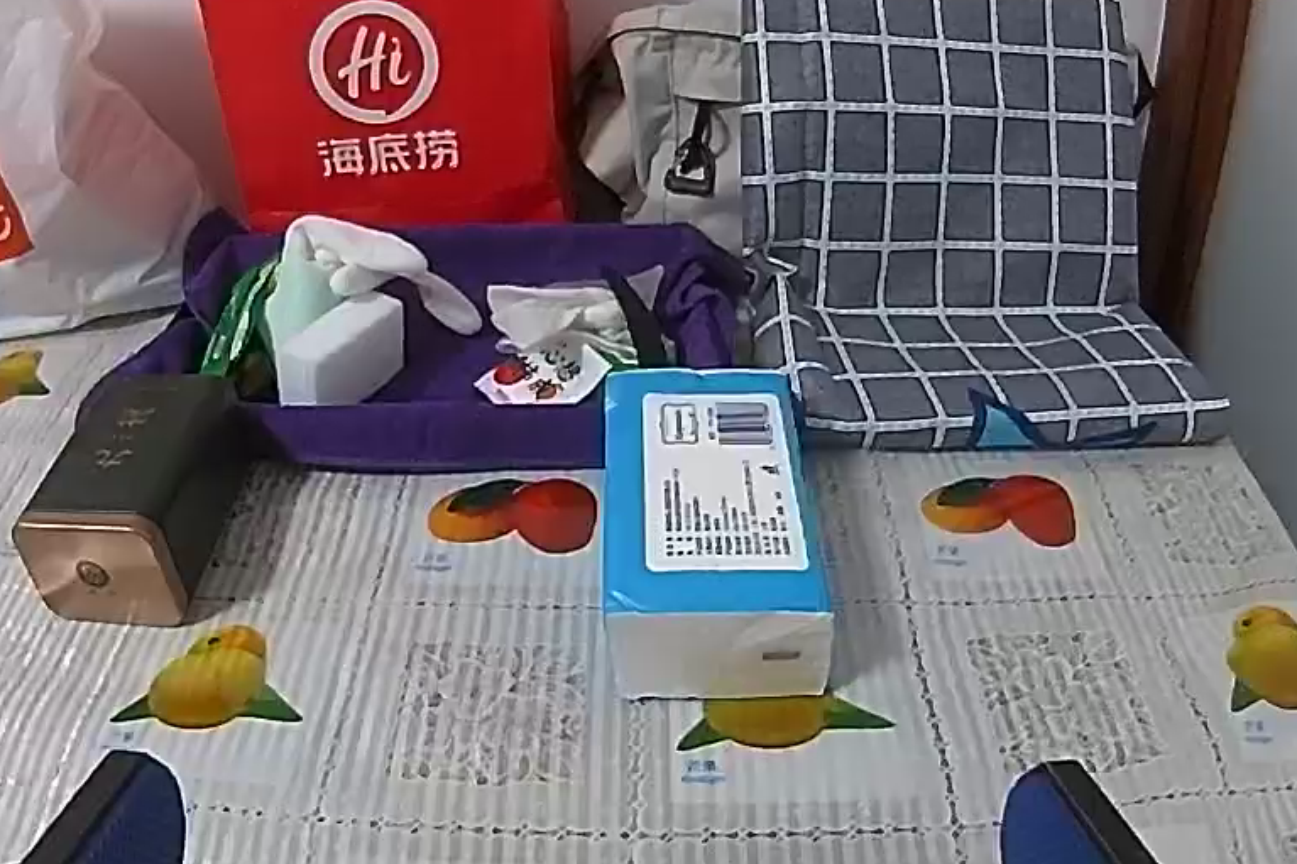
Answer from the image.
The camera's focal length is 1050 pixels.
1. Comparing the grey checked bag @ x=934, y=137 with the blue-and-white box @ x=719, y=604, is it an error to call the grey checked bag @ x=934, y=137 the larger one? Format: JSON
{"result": "no"}
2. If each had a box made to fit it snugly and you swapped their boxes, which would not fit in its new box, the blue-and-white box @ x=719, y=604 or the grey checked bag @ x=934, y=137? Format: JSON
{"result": "the grey checked bag"}
